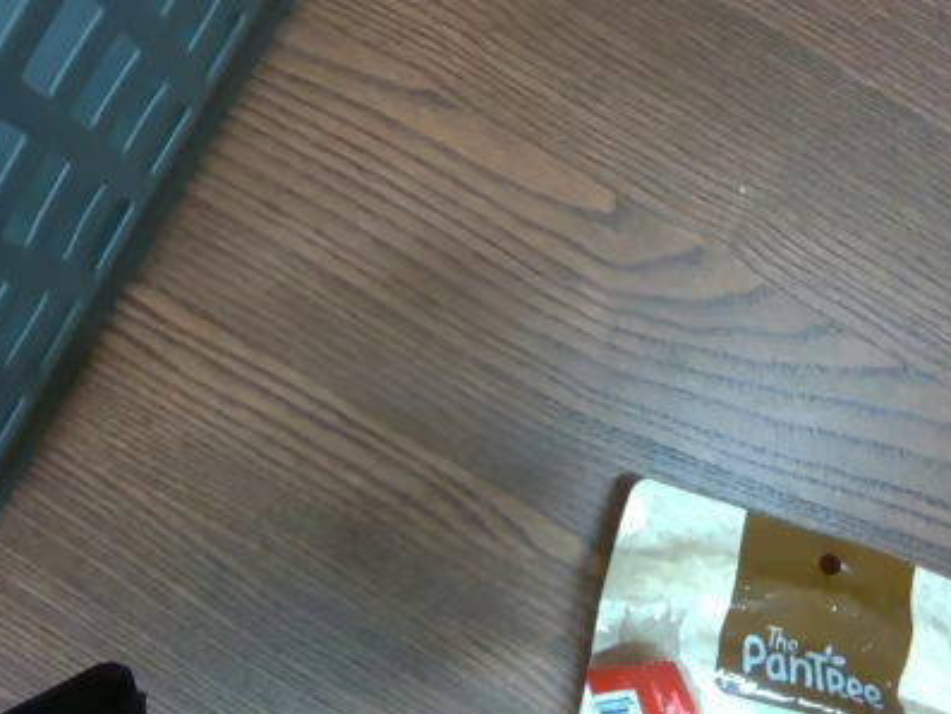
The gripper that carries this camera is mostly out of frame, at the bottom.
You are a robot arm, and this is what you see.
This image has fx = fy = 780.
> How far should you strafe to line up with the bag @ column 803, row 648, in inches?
right 3.8
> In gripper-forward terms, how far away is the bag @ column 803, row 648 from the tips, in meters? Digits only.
0.152
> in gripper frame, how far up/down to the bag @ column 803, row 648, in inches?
down 4.9
